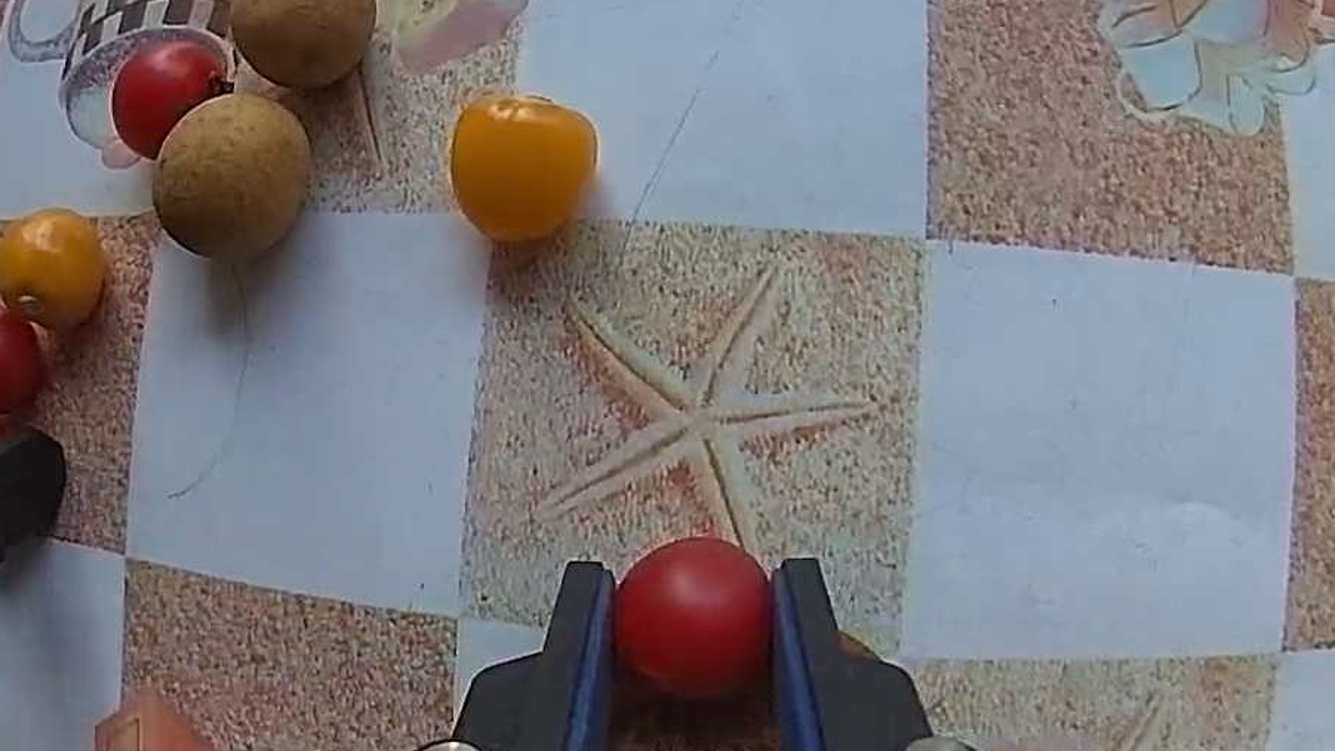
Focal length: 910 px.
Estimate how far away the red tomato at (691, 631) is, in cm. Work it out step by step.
Physical span: about 2.1 cm
Endpoints: (691, 538), (691, 695)
Span in the image = 695 - 538 = 157 px
Distance from the camera = focal length * physical span / span in the image = 910 * 2.1 / 157 = 12.2 cm
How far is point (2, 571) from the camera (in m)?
0.138
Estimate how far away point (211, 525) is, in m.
0.136
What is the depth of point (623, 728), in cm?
12.7
